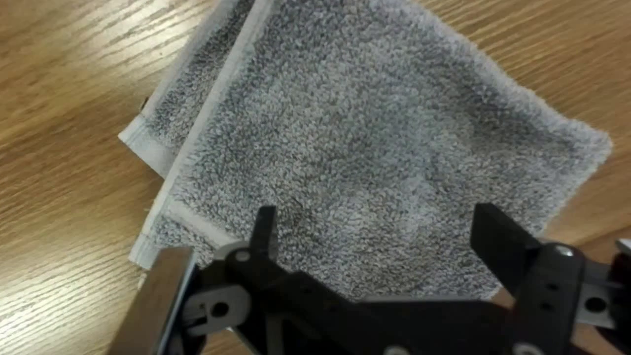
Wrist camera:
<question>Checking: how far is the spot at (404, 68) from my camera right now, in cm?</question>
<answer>About 16.7cm.</answer>
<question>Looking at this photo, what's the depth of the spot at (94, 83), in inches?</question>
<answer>About 7.0in.</answer>
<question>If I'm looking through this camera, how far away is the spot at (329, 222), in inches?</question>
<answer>About 7.3in.</answer>
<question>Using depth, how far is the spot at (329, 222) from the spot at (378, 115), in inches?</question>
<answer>About 2.3in.</answer>
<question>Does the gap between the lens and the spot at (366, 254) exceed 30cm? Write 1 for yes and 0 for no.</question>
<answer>0</answer>
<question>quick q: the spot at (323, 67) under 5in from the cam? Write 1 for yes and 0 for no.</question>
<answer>0</answer>
